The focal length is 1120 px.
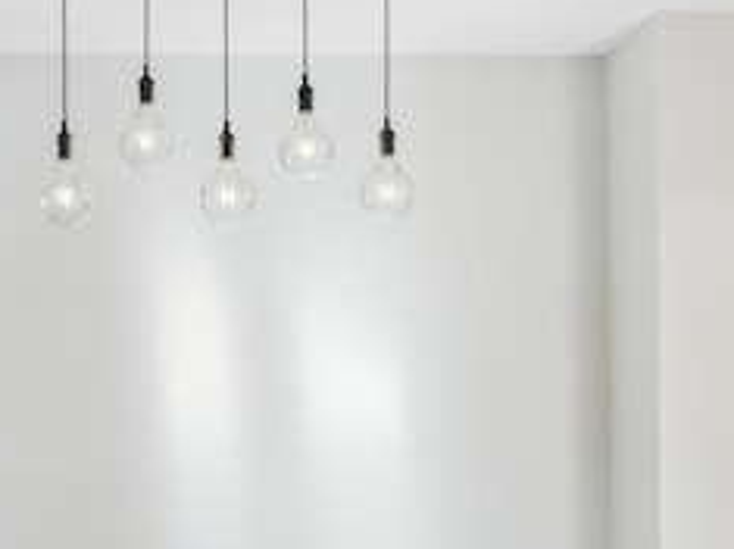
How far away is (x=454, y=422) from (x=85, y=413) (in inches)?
57.3

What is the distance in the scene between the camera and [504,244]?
457cm

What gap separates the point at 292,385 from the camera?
4.41 meters

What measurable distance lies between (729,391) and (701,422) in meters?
0.15

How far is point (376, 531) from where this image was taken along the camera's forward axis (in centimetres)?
438

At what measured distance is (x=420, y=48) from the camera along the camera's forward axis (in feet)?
14.7

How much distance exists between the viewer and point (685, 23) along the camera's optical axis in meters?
4.22

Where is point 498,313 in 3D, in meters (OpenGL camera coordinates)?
(0.50, -0.17, -4.53)

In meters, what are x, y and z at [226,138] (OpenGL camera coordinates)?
(-0.35, 0.32, -2.76)

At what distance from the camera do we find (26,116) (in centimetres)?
437

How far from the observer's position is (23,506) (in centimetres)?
421

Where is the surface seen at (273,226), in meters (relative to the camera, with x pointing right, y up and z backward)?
(-0.38, 0.18, -4.45)

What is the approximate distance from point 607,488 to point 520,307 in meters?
0.79

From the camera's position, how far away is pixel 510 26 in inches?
168

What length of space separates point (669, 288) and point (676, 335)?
165 millimetres

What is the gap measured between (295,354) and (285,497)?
0.57 m

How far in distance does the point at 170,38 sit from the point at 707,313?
2168mm

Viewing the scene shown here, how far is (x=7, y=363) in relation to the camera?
14.0ft
